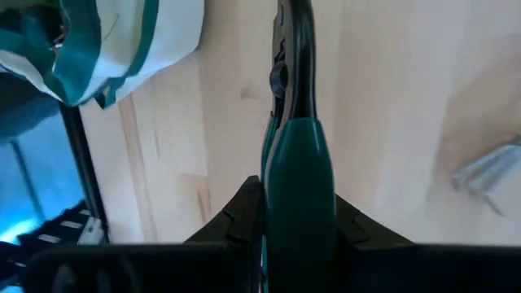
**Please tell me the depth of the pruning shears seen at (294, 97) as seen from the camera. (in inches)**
2.8

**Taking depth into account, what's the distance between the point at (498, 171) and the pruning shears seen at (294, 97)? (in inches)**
9.7

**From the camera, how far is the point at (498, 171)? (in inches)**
8.8

